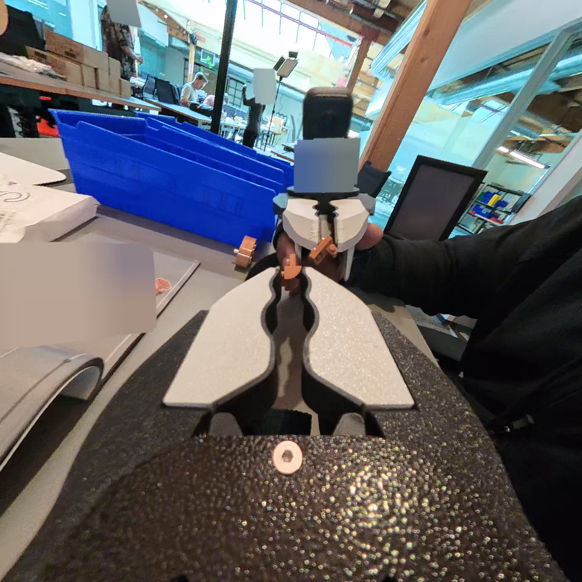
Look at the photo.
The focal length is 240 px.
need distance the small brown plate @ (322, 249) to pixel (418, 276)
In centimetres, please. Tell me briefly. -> The small brown plate @ (322, 249) and pixel (418, 276) are 30.8 centimetres apart.
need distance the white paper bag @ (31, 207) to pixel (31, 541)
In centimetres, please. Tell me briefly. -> The white paper bag @ (31, 207) and pixel (31, 541) are 28.1 centimetres apart.
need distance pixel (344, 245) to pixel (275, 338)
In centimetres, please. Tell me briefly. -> Pixel (344, 245) and pixel (275, 338) are 13.3 centimetres apart.
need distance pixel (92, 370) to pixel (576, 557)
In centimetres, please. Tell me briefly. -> Pixel (92, 370) and pixel (576, 557) are 34.2 centimetres apart.
